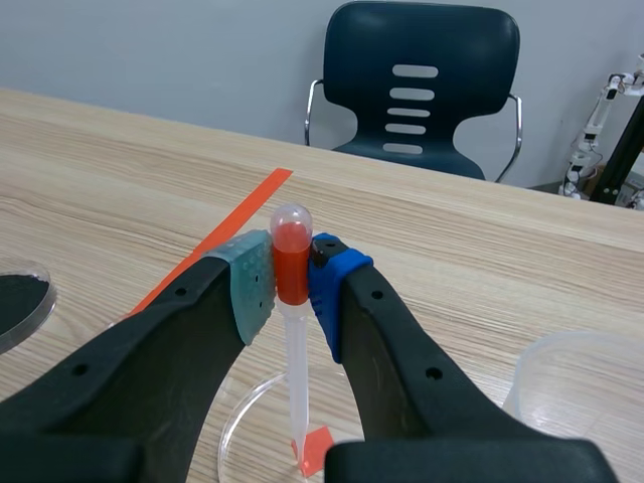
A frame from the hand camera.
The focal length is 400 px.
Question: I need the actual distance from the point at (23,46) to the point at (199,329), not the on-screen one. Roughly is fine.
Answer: 105 cm

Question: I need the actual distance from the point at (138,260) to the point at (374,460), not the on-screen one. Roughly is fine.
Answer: 31 cm

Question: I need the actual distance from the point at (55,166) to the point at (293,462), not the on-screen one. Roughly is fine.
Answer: 41 cm

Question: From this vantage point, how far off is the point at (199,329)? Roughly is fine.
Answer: 8 cm

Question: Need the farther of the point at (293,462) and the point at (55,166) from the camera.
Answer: the point at (55,166)

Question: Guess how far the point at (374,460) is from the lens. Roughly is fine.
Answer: 4 cm

